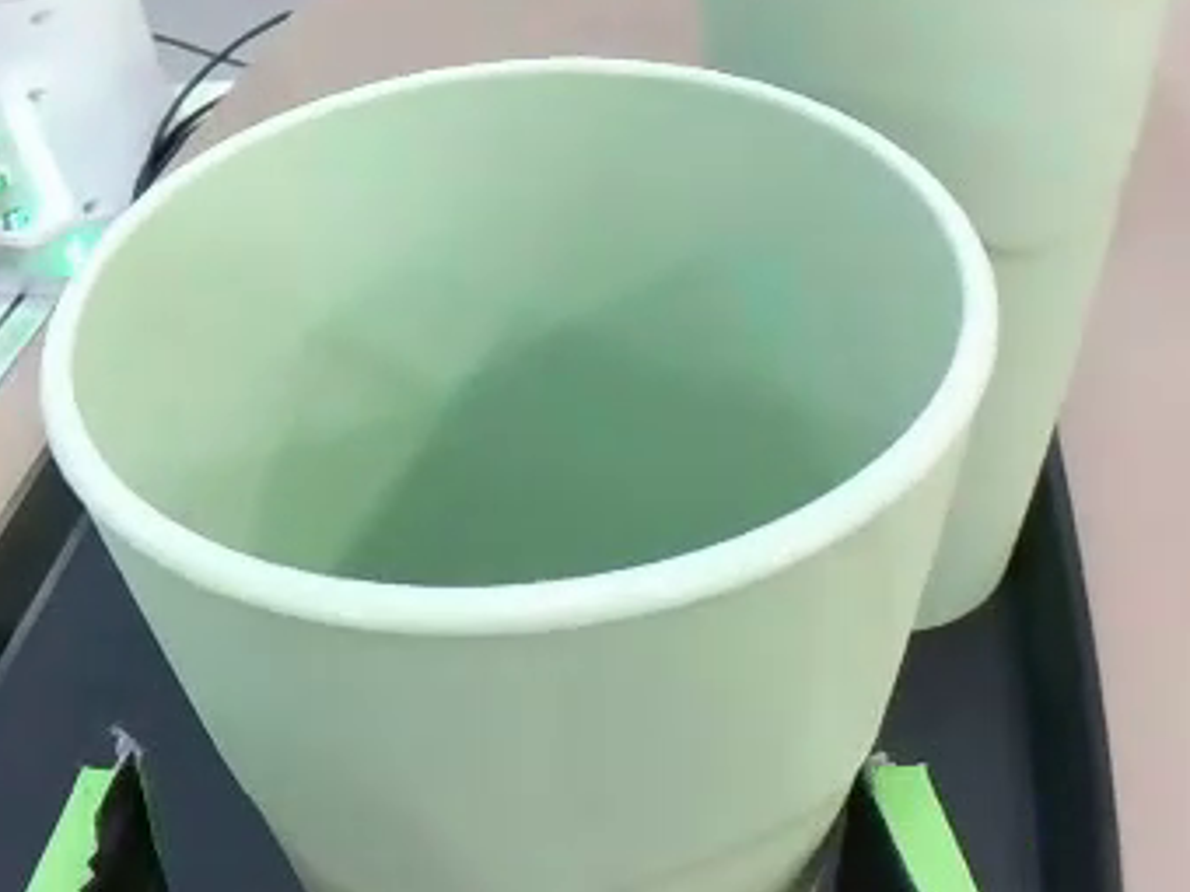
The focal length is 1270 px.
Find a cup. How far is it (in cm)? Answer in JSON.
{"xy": [509, 418], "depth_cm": 17.2}
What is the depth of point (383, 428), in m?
0.166
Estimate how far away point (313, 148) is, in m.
0.142
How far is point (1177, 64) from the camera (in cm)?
47.5
